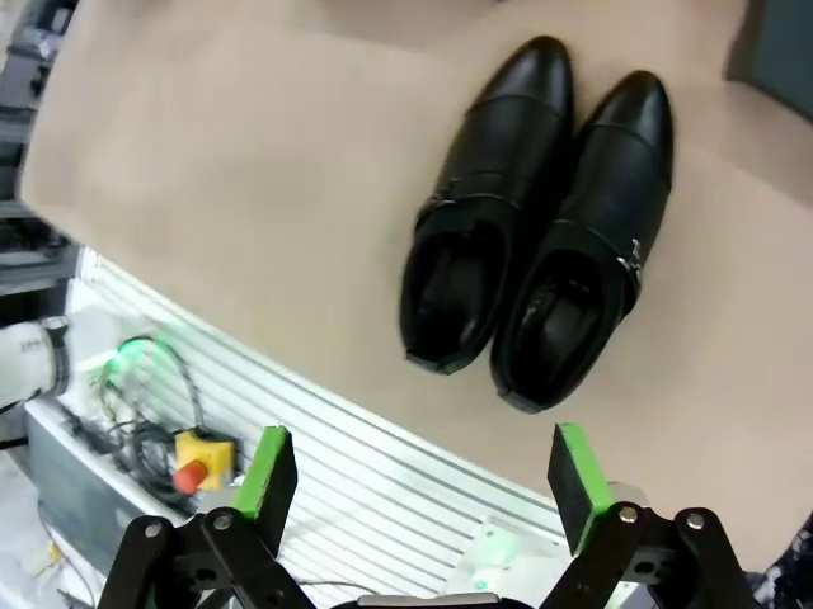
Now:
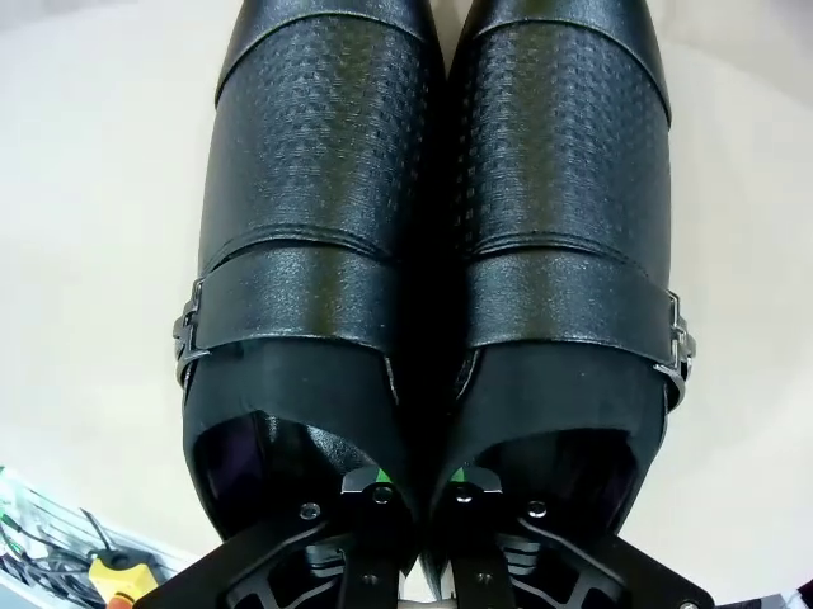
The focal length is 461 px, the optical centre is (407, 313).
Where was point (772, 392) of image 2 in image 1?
[715, 353]
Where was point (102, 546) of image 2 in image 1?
[191, 426]
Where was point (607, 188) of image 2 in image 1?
[598, 183]
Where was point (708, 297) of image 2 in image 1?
[670, 276]
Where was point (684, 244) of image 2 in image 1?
[657, 242]
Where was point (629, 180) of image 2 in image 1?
[609, 183]
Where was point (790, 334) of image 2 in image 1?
[728, 316]
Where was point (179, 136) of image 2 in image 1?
[413, 132]
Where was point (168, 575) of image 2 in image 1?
[242, 461]
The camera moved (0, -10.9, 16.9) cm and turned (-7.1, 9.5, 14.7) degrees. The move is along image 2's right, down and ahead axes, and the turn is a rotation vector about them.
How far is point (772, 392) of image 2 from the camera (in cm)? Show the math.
Same point in image 1: (715, 353)
Lens distortion: too large to triangulate
Depth by eye ≈ 18.6 cm
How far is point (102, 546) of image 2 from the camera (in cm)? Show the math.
Same point in image 1: (191, 426)
Lens distortion: too large to triangulate
Depth by eye ≈ 45.1 cm
